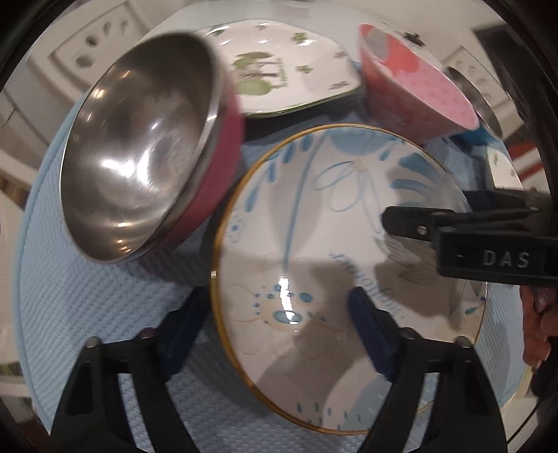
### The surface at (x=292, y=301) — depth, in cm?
10.1

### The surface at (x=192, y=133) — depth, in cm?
10.5

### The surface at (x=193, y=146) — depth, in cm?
10.6

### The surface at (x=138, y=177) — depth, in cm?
10.4

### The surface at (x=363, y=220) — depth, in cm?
11.9

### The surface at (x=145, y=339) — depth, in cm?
6.3

